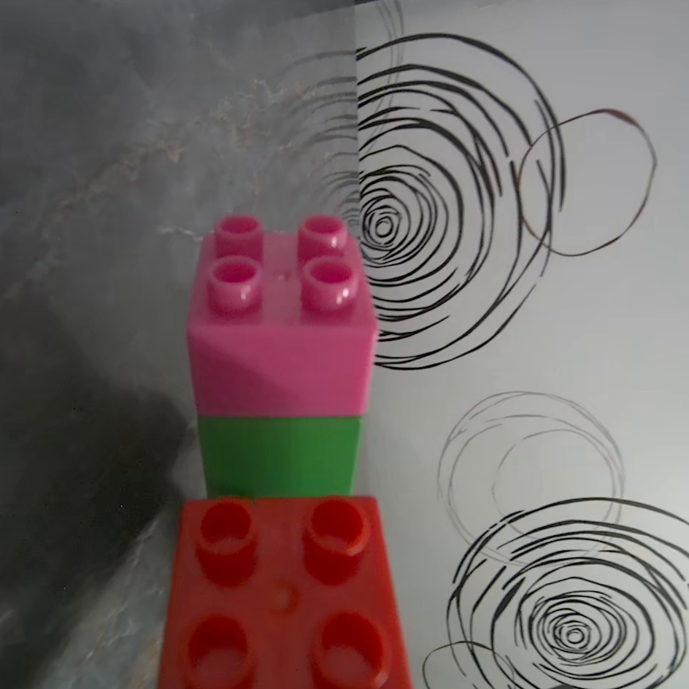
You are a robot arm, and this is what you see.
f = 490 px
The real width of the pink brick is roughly 30 mm.
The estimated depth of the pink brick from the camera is 78 mm.
